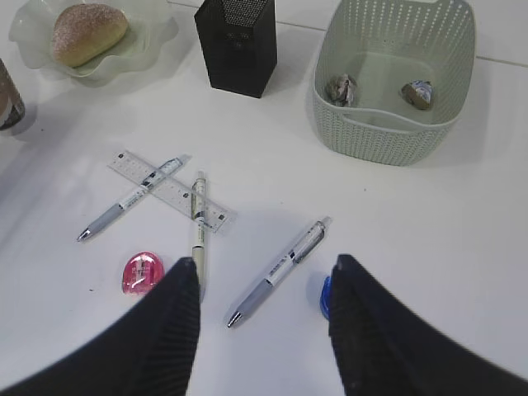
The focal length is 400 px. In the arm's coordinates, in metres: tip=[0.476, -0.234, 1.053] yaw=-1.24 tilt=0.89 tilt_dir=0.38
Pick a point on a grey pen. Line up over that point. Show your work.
Grey pen: at (280, 262)
Spot straight below the gripper: (278, 344)
Offset right in the image ≈ 0.005 m
Offset up in the image ≈ 0.076 m
Image right, in the arm's axes = (cos(yaw), sin(yaw)) = (cos(-1.24), sin(-1.24)) = (0.325, -0.946)
Image up, in the arm's axes = (-sin(yaw), cos(yaw)) = (0.946, 0.325)
Move = offset right · image right + offset up · image up = 0.005 · (0.325, -0.946) + 0.076 · (0.946, 0.325) = (0.074, 0.020) m
New position = tip + move = (0.476, -0.234) + (0.074, 0.020) = (0.550, -0.214) m
Distance to move = √(0.074² + 0.020²) = 0.077 m
Lined up before the move (within 0.02 m)? 0.077 ≥ 0.02, so no
